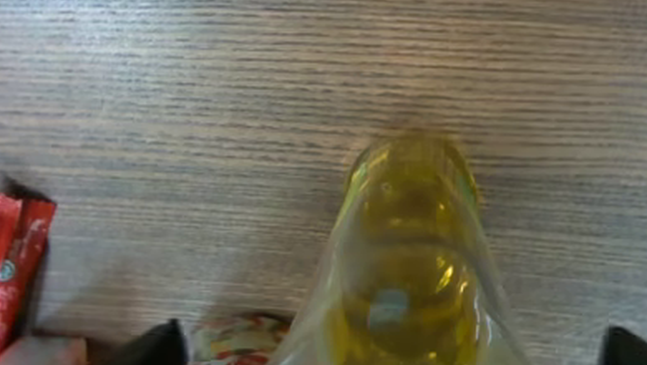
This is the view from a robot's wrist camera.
Input: Report the depth value at the surface at (x=296, y=211).
Output: 19.8 cm
Input: Report the depth value at the surface at (x=531, y=77).
Output: 16.9 cm
Input: Report the depth value at the surface at (x=460, y=100).
Output: 17.6 cm
Input: Report the depth value at the surface at (x=571, y=32).
Output: 16.3 cm
Input: Report the depth value at the surface at (x=216, y=352).
Output: 18.6 cm
Input: Report the depth value at the surface at (x=218, y=261).
Output: 20.9 cm
Input: Where along the depth axis is the surface at (x=531, y=306), counting from the camera?
Output: 19.2 cm
Input: What is the distance between the surface at (x=296, y=211) and the surface at (x=218, y=261), measured point to point?
Output: 3.7 cm
